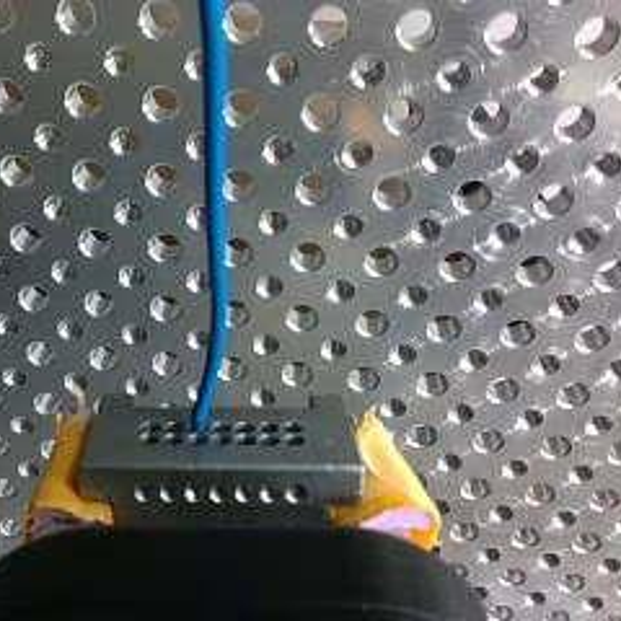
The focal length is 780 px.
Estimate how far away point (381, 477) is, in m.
0.121
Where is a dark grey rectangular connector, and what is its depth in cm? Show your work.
Location: (257, 472)
Opposite edges: (84, 460), (360, 460)
Span in pixels = 360 − 84 = 276 px
True span ≈ 4.2 cm
Depth = focal length × true span ÷ span in pixels = 780 × 4.2 ÷ 276 = 11.9 cm
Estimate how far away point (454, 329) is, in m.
0.225
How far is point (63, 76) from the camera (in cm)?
19.5
